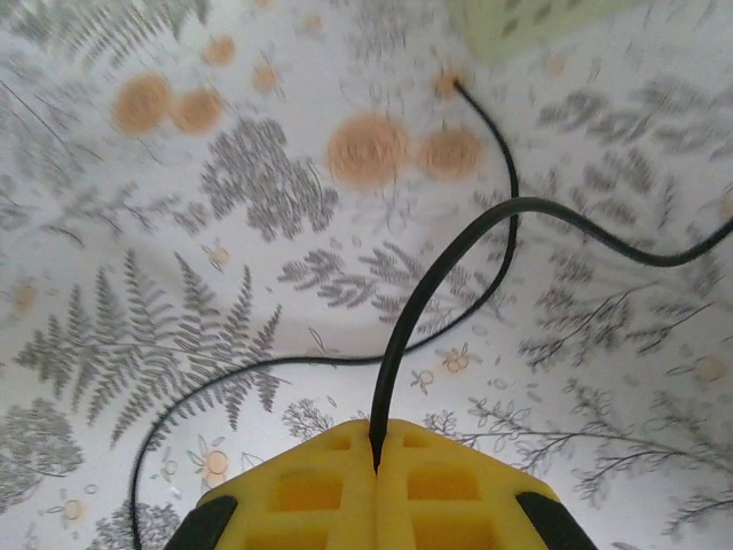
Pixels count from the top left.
Q: Distance from camera: which is greater, the point at (17, 111) or the point at (434, 343)?
A: the point at (17, 111)
Q: Report the depth value at the point at (615, 355).
A: 7.0 in
Q: Less than 20 in from the camera: is that where the point at (7, 266) is? Write 1 for yes and 0 for no.
A: 1
Q: Quick one: depth of the point at (381, 221)?
A: 8.4 in
Q: Quick one: depth of the point at (152, 526)?
A: 8.1 in
